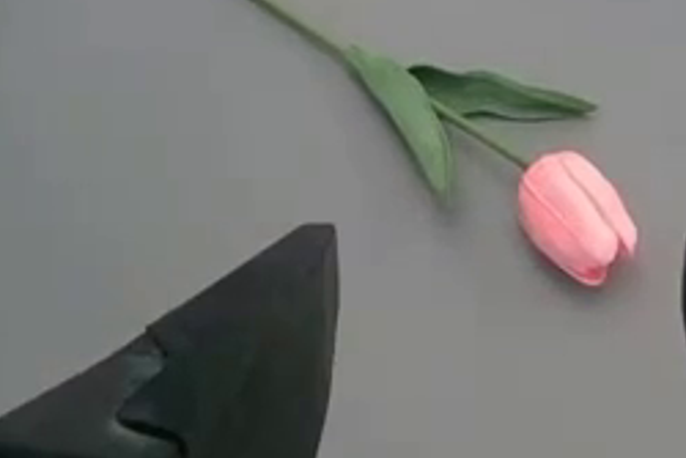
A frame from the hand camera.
[request] To drag a cursor across this photo from the green leaf @ column 396, row 91 to the pink tulip @ column 574, row 215, which way would you move the mouse, left or right? Format: JSON
[reply] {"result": "right"}
[request] Listing them left to right as the camera sees them, which should I name first, the pink tulip @ column 574, row 215 or the green leaf @ column 396, row 91? Format: JSON
[reply] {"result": "the green leaf"}
